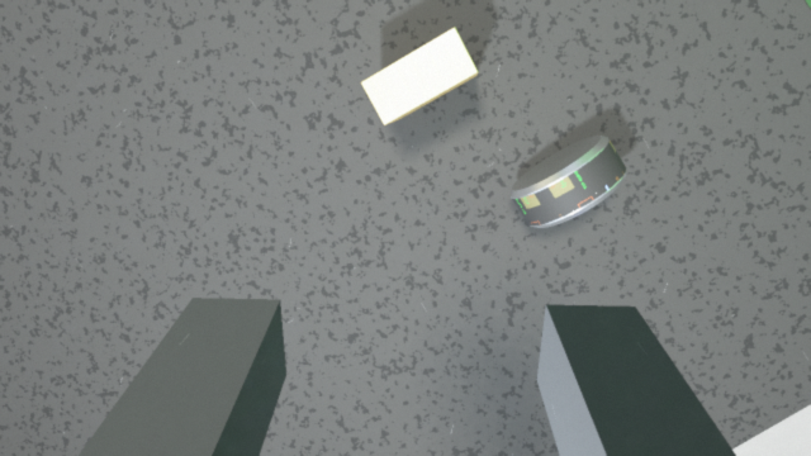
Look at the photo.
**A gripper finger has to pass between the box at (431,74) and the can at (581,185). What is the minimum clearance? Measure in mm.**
89 mm

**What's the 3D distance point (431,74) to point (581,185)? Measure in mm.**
131 mm

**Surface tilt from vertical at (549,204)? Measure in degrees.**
60 degrees

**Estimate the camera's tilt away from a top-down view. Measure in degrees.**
15 degrees

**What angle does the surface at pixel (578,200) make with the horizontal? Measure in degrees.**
3 degrees

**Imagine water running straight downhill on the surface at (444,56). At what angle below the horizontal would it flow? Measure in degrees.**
0 degrees

